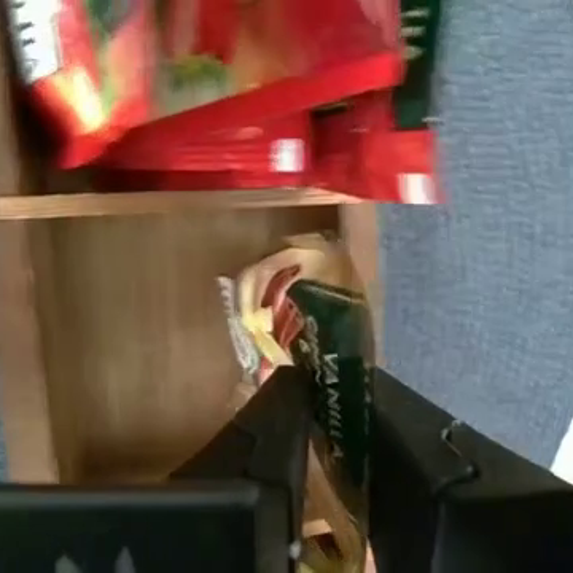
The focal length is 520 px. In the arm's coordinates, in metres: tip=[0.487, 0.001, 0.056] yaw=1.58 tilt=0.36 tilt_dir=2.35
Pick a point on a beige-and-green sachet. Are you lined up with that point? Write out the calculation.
Beige-and-green sachet: at (333, 417)
Where the gripper would land: (266, 329)
Gap right in the picture ≈ -0.010 m (measured in the arm's xy plane; from this camera angle, the point appears right of the landing spot)
Gap up in the picture ≈ 0.002 m
Picture right, in the arm's axes = (cos(yaw), sin(yaw)) = (cos(1.58), sin(1.58)) = (-0.009, 1.000)
Picture up, in the arm's axes = (-sin(yaw), cos(yaw)) = (-1.000, -0.009)
Move = gap right · picture right + gap up · picture up = -0.010 · (-0.009, 1.000) + 0.002 · (-1.000, -0.009) = (-0.002, -0.010) m
Goal = tip + move = (0.487, 0.001) + (-0.002, -0.010) = (0.485, -0.009) m
Distance to move = √((-0.002)² + (-0.010)²) = 0.010 m
Lined up (within 0.02 m)? 0.010 < 0.02, so yes
